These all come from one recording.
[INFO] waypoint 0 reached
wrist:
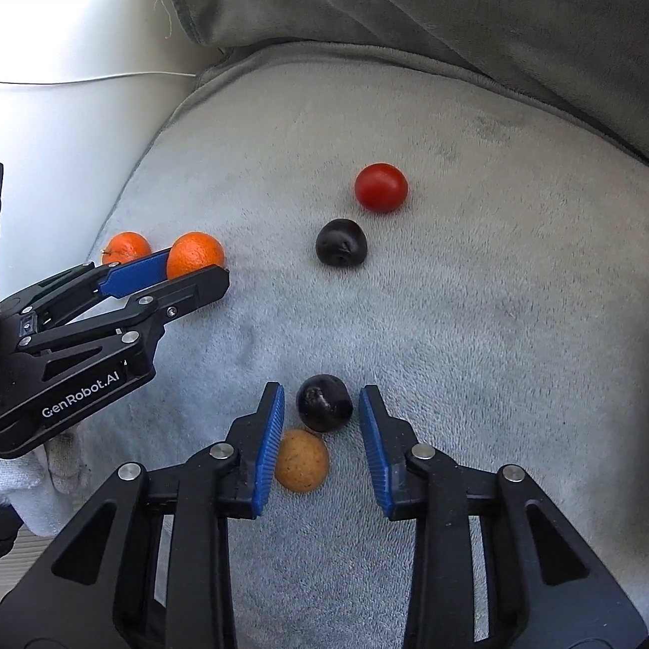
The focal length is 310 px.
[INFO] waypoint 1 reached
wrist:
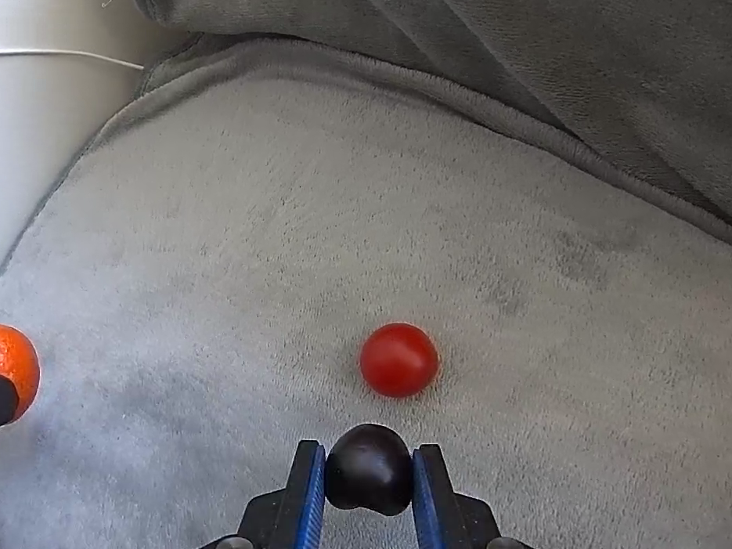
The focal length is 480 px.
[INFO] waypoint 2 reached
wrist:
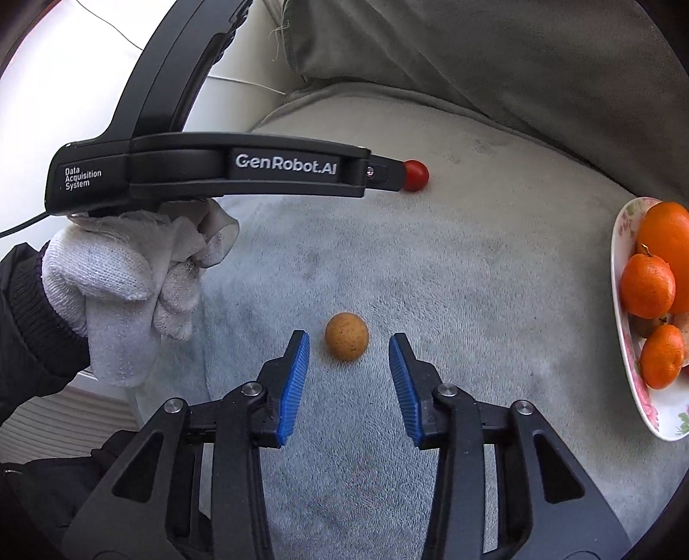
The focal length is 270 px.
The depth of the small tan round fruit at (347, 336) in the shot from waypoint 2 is 14.2 centimeters.
